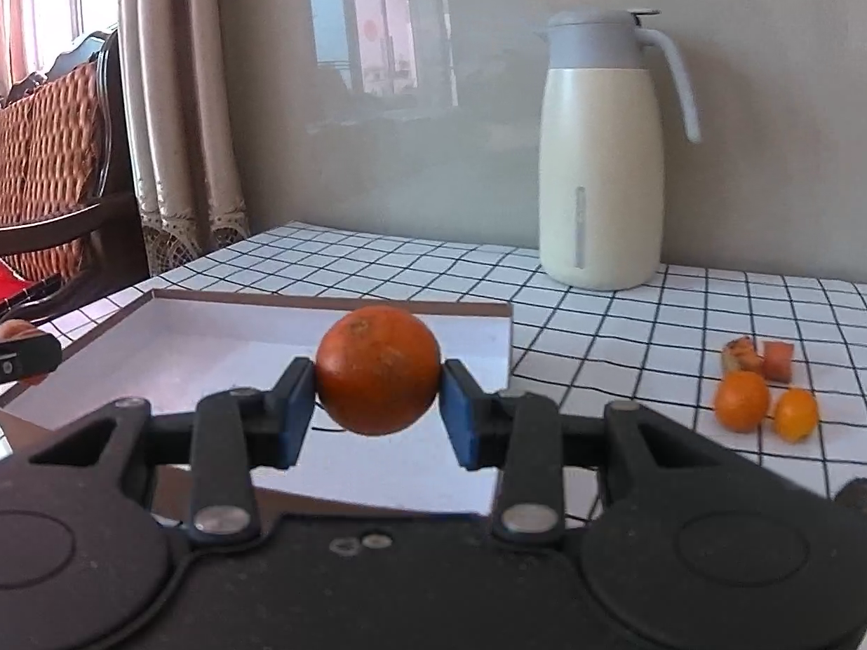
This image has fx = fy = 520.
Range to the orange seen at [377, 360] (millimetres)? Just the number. 130
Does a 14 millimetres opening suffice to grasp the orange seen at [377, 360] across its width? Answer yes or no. no
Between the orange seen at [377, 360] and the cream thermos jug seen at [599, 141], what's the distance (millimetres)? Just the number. 403
